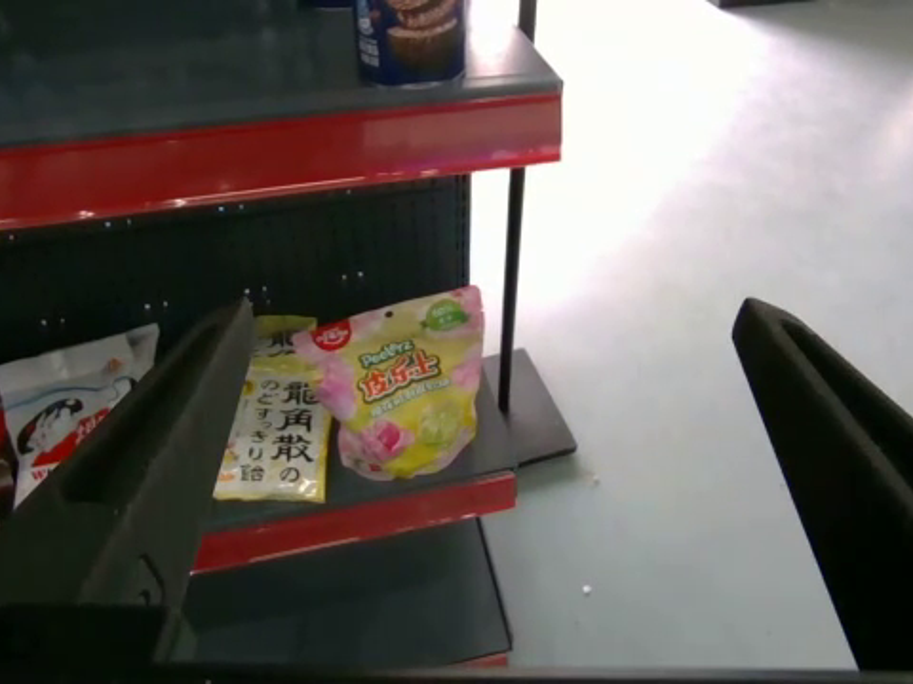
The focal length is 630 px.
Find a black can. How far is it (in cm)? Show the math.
Position in the image: (413, 56)
Opposite edges: (358, 42), (465, 42)
Apparent size = 465 - 358 = 107 px
True size ≈ 6.0 cm
Distance = focal length · true size / apparent size = 630 · 6.0 / 107 = 35.3 cm
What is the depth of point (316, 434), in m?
0.69
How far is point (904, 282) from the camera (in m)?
1.88
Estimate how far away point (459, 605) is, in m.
0.98
